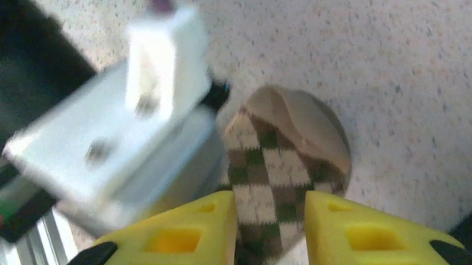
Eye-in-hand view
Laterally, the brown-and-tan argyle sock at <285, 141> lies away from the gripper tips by 0.4 inches right.
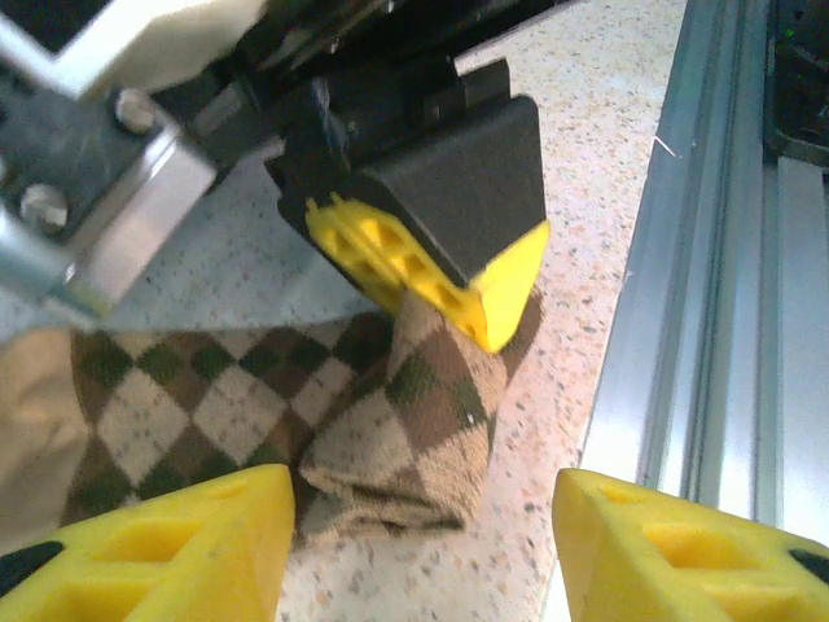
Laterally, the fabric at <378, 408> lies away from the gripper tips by 0.4 inches left.
